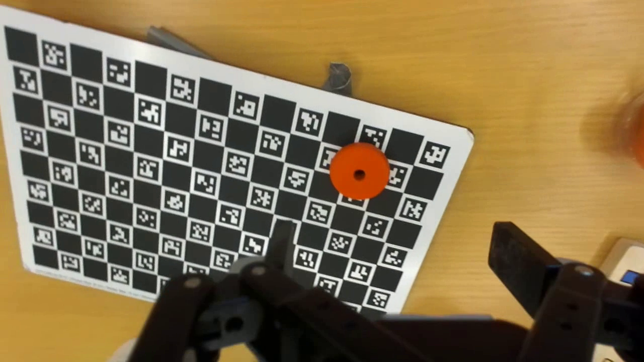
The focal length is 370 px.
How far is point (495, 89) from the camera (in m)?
0.230
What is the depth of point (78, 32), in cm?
21.9
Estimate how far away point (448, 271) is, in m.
0.279
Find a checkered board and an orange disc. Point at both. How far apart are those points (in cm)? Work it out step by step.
Checkered board: pixel (173, 147), depth ~ 24.4 cm
Orange disc: pixel (358, 169), depth ~ 22.6 cm
Offset in the image plane ~ 12.2 cm
Depth offset = 24.4 - 22.6 = 1.8 cm
Distance = sqrt(offset in the image plane**2 + depth offset**2) = sqrt(12.2**2 + 1.8**2) = 12.3 cm
